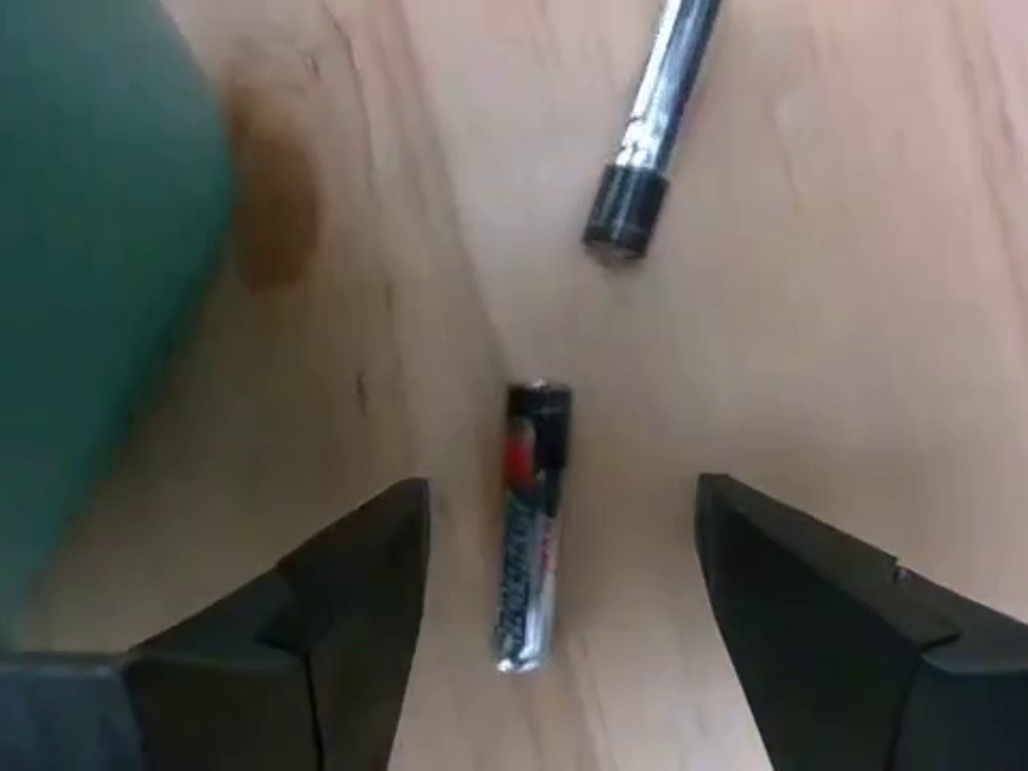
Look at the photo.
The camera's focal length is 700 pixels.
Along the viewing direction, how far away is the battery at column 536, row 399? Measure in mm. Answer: It's roughly 105 millimeters from the lens.
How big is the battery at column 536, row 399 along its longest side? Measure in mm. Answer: around 44 millimeters
